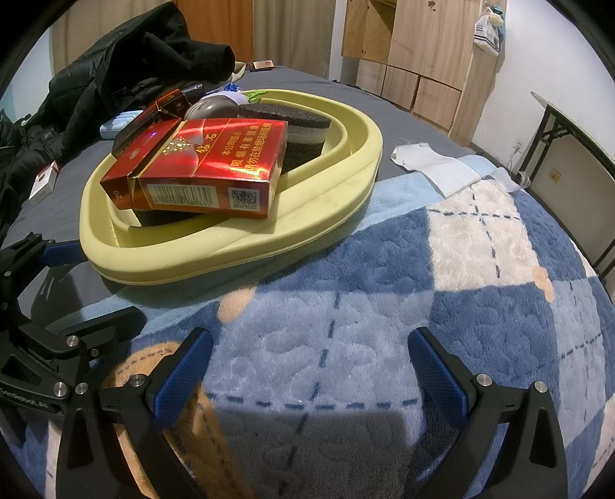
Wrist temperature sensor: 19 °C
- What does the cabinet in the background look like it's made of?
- It seems to be made of wood or a wood-look board.
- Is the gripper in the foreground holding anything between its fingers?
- Nothing, its fingers are open
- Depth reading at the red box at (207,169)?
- ~8.6 cm.
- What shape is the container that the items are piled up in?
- It is a rounded oval.
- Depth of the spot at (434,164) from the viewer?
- ~18.1 cm.
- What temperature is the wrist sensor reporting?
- The wrist sensor is reporting 19 °C.
